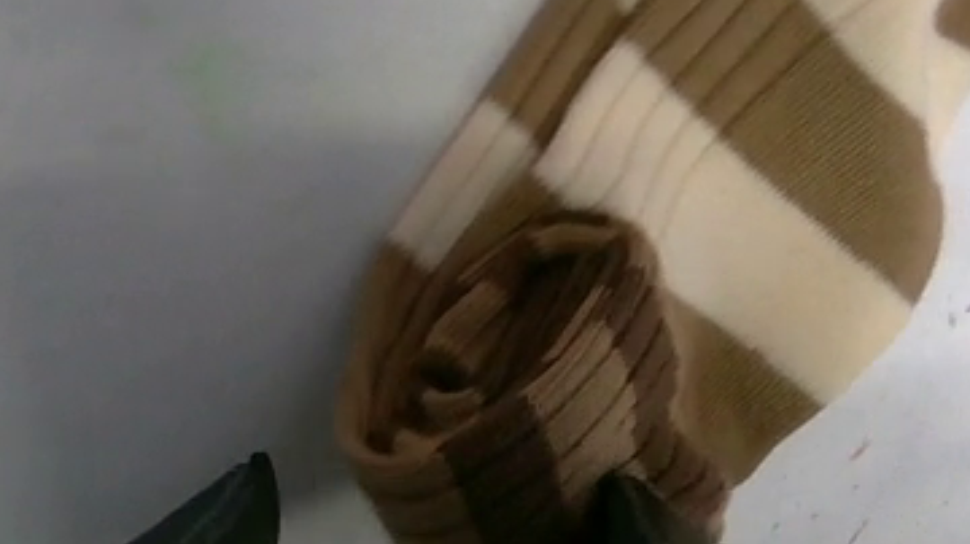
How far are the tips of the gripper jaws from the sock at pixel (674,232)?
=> Approximately 55 mm.
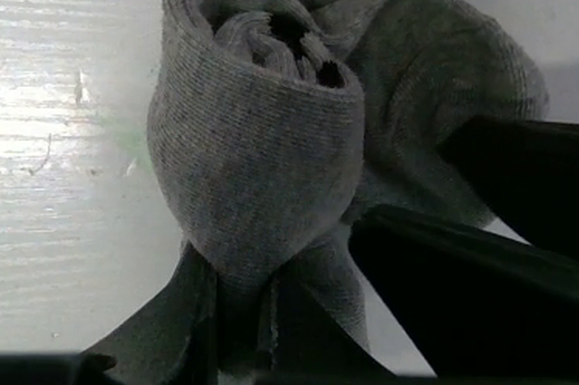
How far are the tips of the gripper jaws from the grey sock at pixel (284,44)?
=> Approximately 53 mm.
